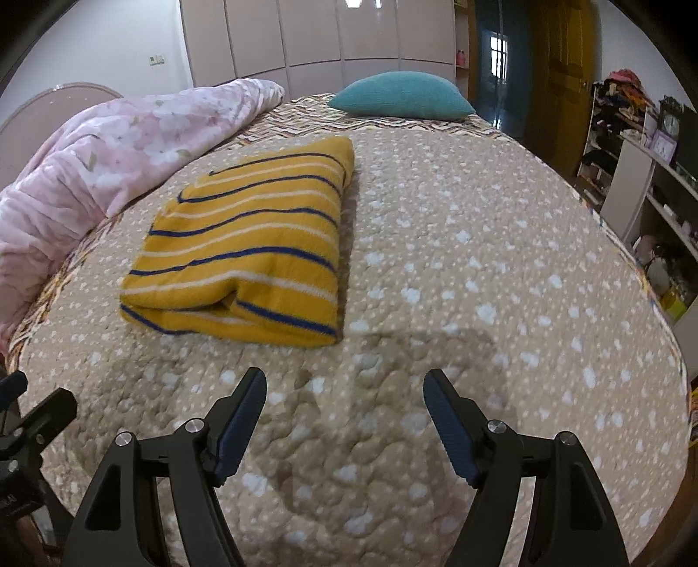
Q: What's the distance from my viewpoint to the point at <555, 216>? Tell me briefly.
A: The point at <555, 216> lies at roughly 10.0 inches from the camera.
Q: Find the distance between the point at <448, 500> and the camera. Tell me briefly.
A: The camera is separated from the point at <448, 500> by 4.0 inches.
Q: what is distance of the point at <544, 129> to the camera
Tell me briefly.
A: Relative to the camera, the point at <544, 129> sits at a depth of 67.3 inches.
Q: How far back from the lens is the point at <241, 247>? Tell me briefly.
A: Seen from the camera, the point at <241, 247> lies at a depth of 6.5 inches.
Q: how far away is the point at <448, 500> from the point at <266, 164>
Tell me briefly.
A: Between the point at <266, 164> and the point at <448, 500>, the distance is 11.5 inches.
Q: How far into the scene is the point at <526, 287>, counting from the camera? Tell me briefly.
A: The estimated depth of the point at <526, 287> from the camera is 7.3 inches.
